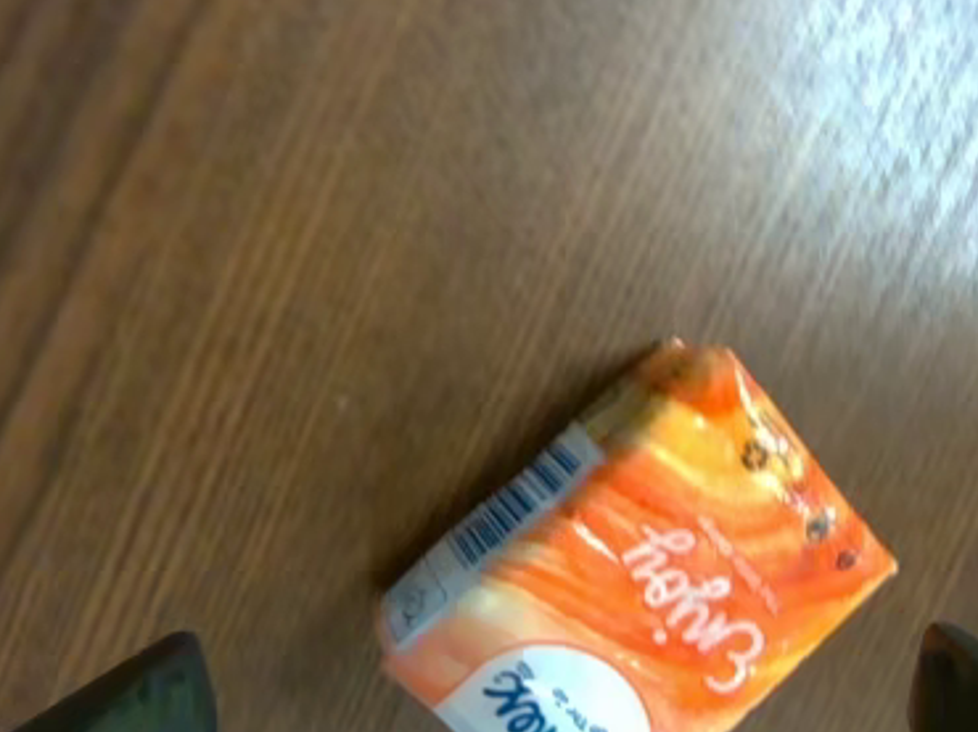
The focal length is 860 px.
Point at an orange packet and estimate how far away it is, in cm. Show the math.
Location: (609, 611)
Edge pixels: (522, 474), (752, 707)
Size in the image = √((752 - 522)² + (707 - 474)²) = 327 px
Real size ≈ 5.5 cm
Distance from the camera = focal length · real size / size in the image = 860 · 5.5 / 327 = 14.5 cm
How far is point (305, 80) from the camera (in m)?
0.14
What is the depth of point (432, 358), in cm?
15.1
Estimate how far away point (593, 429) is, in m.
0.14
